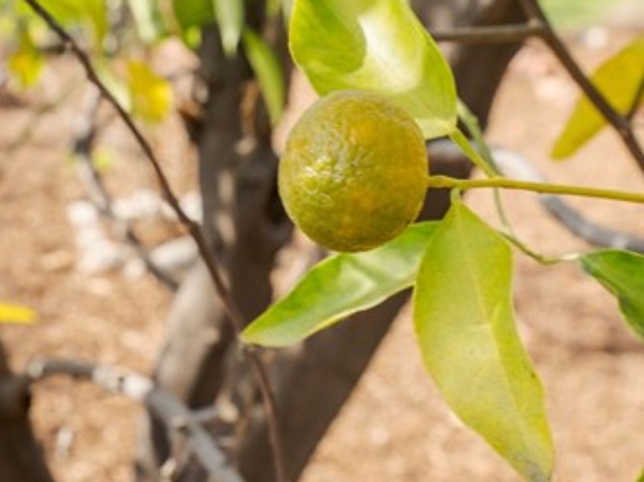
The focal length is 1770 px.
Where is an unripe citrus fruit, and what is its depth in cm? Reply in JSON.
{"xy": [354, 170], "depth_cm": 48.1}
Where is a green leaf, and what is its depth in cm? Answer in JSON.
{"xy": [481, 344], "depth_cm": 51.4}
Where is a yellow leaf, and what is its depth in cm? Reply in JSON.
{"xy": [633, 73], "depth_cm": 77.3}
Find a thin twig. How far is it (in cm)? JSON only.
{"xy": [535, 16], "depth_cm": 70.8}
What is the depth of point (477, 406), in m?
0.509
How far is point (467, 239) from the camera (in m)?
0.518
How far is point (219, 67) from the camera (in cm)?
113.9
